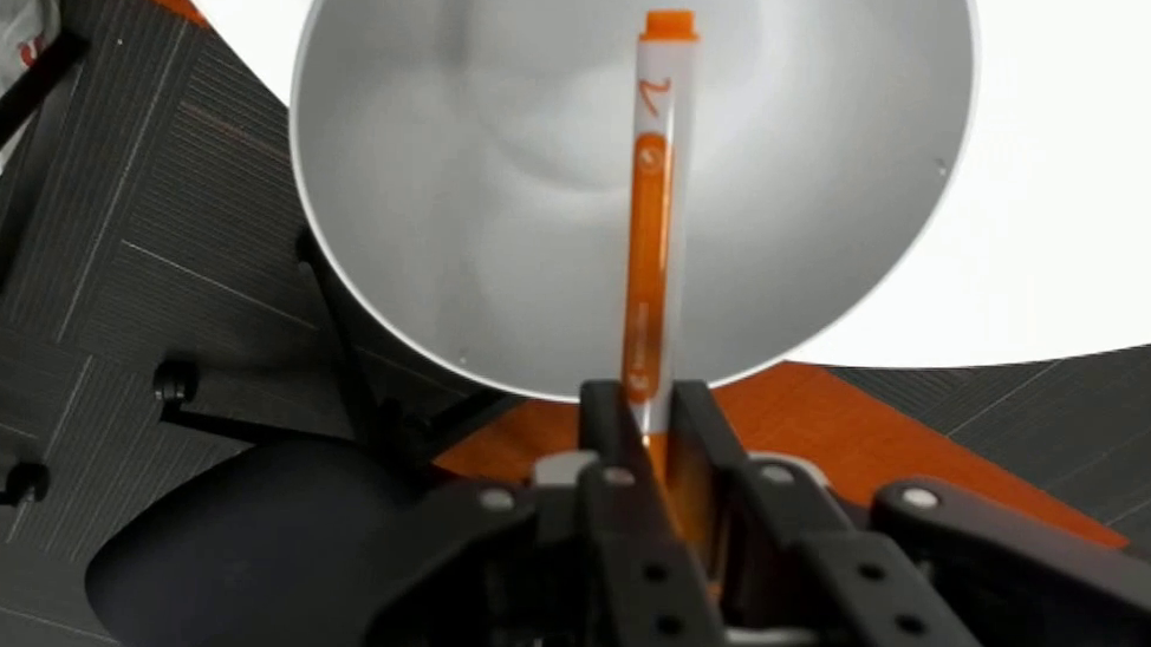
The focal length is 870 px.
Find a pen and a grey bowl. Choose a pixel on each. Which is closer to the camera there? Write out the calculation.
Pen: at (648, 260), depth ≈ 16.1 cm
Grey bowl: at (431, 188), depth ≈ 25.6 cm
Depths: 16.1 < 25.6
Closer to the camera: pen
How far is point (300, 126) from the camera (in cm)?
20.8
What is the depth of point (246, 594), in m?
0.94
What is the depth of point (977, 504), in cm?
11.9
